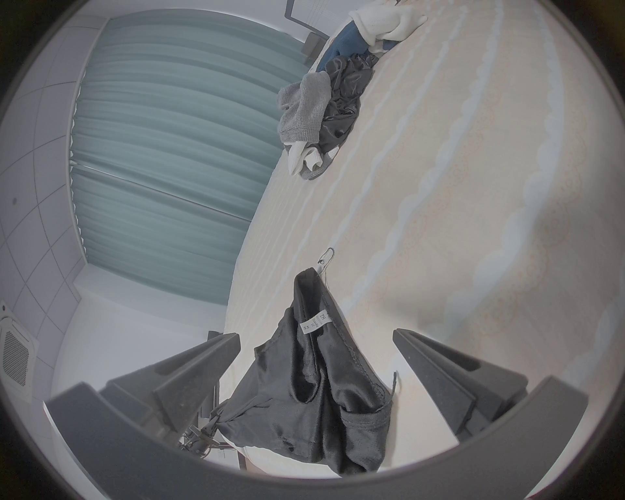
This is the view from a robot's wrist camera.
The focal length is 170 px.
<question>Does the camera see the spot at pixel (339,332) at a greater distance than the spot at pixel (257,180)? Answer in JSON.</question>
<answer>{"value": false}</answer>
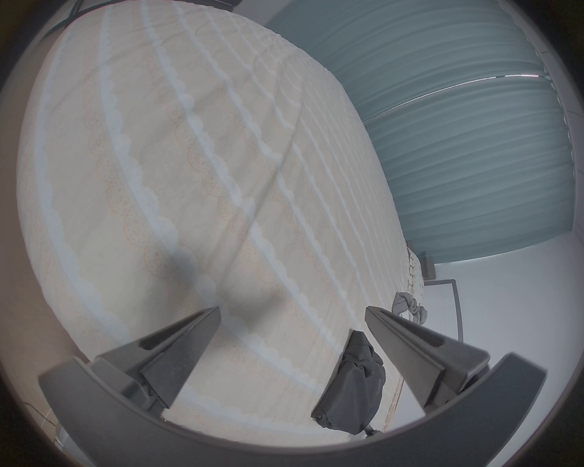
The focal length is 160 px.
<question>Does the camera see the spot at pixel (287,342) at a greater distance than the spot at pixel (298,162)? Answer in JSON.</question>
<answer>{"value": false}</answer>
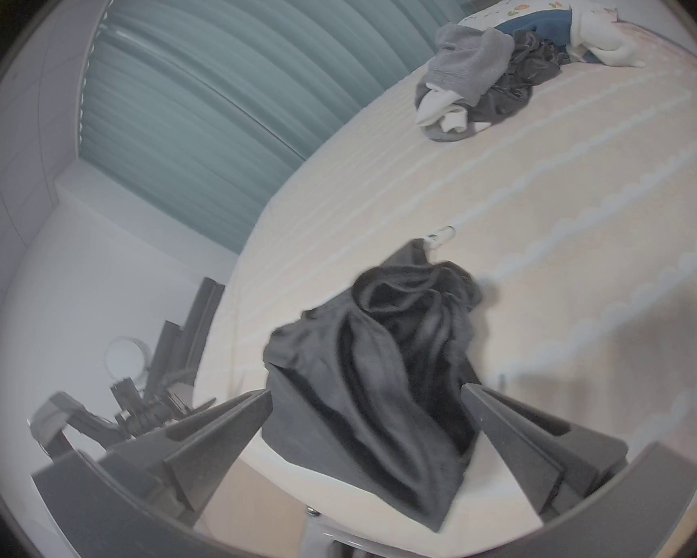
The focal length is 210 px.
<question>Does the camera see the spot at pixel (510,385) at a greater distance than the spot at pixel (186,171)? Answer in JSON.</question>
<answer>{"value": false}</answer>
